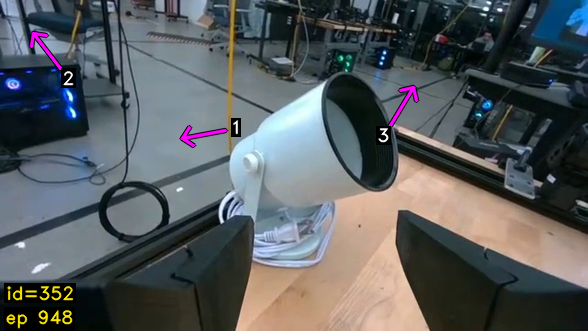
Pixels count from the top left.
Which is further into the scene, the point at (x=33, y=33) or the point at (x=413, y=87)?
The farther one is the point at (x=413, y=87).
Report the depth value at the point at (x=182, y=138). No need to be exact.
Roughly 7 ft from the viewpoint.
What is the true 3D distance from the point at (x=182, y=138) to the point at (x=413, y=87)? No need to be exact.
I get 14 ft.
